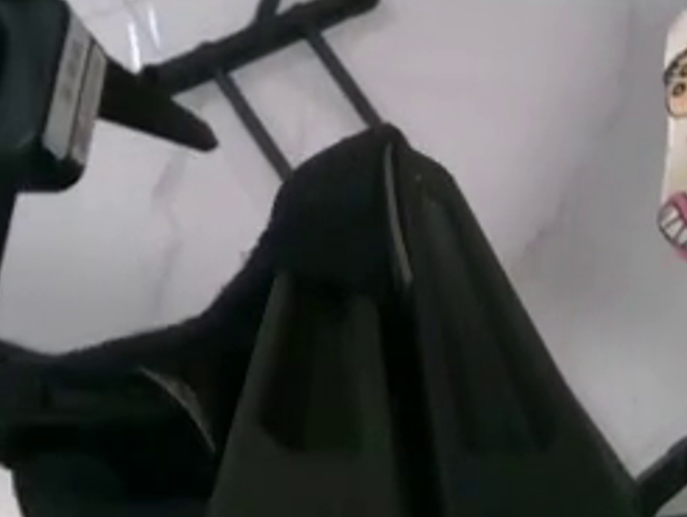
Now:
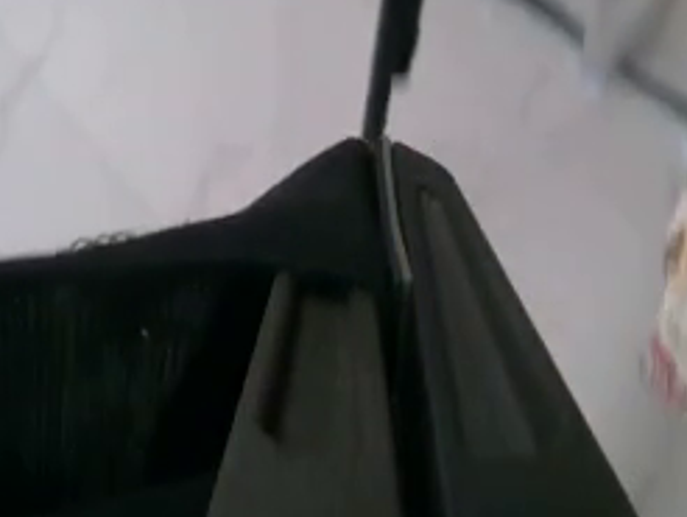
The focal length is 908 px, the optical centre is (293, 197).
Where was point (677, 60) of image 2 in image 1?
out of view
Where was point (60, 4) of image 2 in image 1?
out of view
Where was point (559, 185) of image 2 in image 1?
out of view
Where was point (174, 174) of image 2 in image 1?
out of view
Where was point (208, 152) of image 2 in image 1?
out of view
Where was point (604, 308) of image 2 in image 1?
[525, 61]
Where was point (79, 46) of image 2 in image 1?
out of view
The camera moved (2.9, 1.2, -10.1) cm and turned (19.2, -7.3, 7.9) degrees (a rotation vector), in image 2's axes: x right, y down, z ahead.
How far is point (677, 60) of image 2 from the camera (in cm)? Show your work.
Match in image 1: out of view, so can't triangulate
Depth by eye: about 157.5 cm
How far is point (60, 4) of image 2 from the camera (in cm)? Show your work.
Match in image 1: out of view, so can't triangulate
Depth by eye: about 172.2 cm
